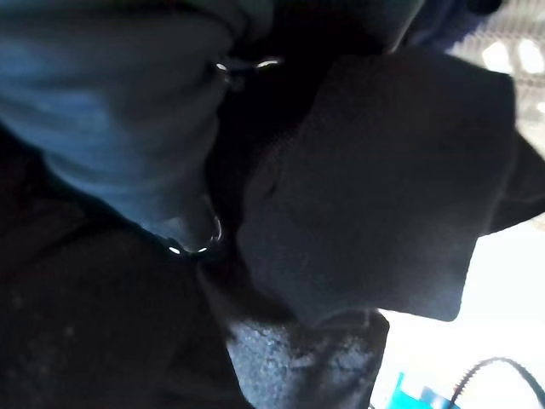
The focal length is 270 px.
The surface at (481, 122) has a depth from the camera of 7.0 centimetres.
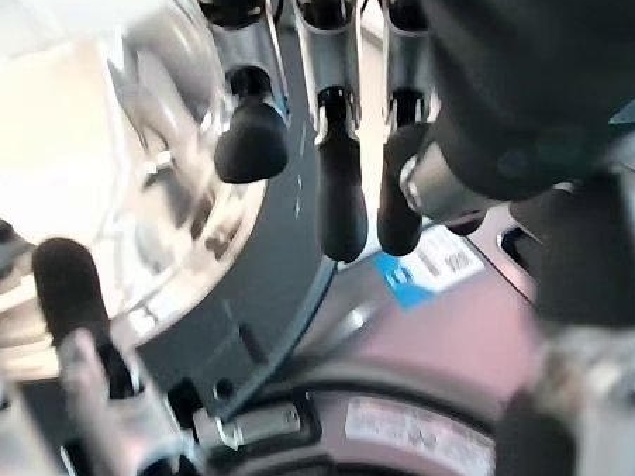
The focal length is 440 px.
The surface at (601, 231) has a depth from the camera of 6.4 centimetres.
